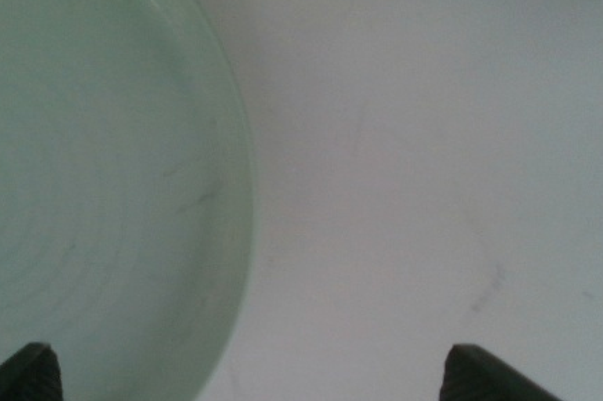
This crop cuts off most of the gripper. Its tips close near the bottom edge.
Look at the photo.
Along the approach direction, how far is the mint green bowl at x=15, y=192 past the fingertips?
about 3.3 in
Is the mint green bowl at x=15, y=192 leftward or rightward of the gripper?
left
